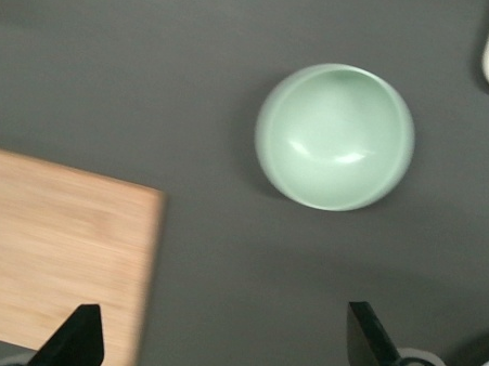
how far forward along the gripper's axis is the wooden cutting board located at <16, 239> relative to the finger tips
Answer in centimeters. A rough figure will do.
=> Only counting the approach direction, the wooden cutting board located at <16, 239> is forward of the fingertip plane by 32 centimeters.
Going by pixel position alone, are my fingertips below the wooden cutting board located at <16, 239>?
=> Yep.
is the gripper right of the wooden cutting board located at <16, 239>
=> Yep.
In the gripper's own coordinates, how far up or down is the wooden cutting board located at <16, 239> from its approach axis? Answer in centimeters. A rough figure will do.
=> In the tool frame, the vertical correction needed to align with the wooden cutting board located at <16, 239> is 5 centimeters down.
